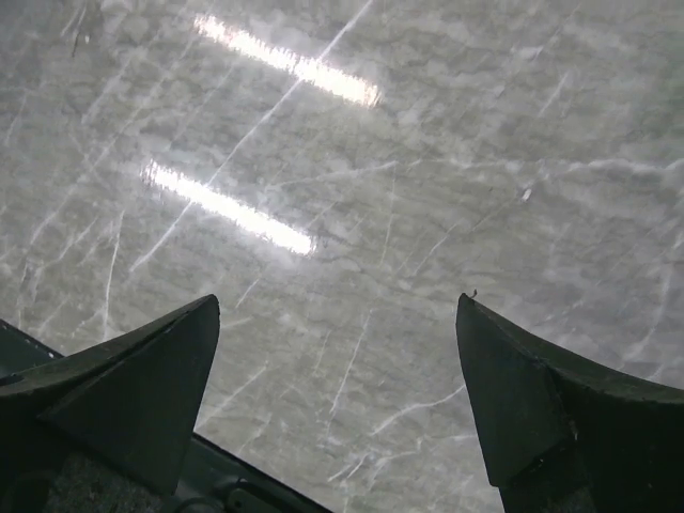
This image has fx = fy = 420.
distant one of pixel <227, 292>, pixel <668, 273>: pixel <227, 292>
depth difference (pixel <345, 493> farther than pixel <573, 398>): 25 centimeters
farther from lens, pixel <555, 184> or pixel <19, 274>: pixel <19, 274>
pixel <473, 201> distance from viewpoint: 27 centimeters
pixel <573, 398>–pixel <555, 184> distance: 22 centimeters
